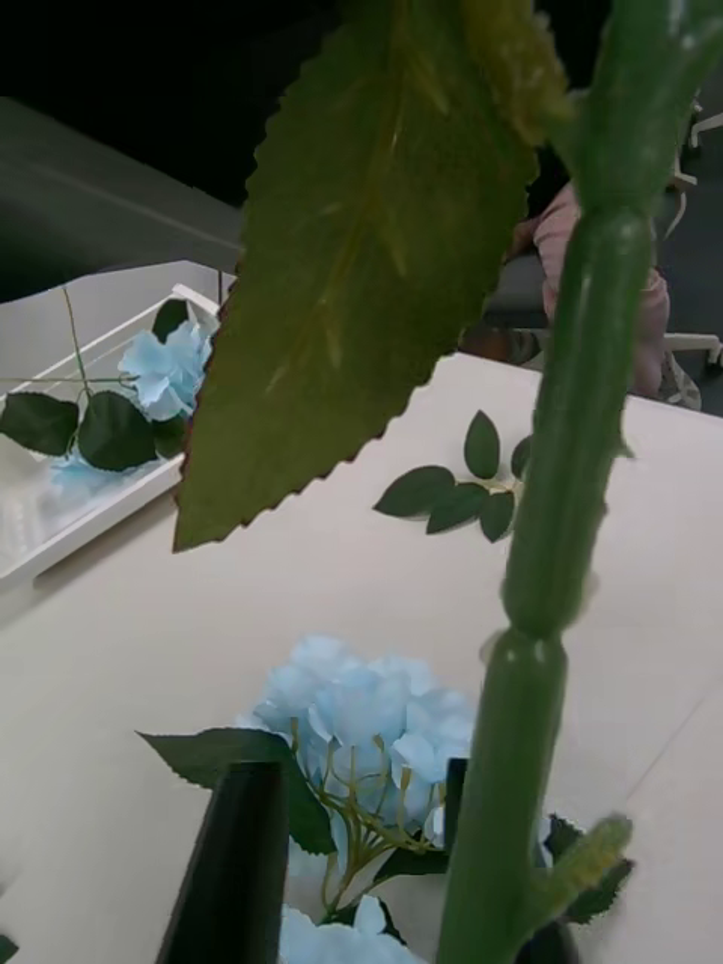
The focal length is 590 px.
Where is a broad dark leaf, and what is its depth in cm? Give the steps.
Location: (29, 419)
Endpoints: (30, 450), (46, 395)
Span in pixels = √((46 - 30)² + (450 - 395)²) = 57 px
Actual span ≈ 6.6 cm
Depth = focal length × actual span / span in pixels = 590 × 6.6 / 57 = 68.3 cm
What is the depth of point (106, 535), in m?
0.634
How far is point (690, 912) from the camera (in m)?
0.252
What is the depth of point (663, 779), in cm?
29.0
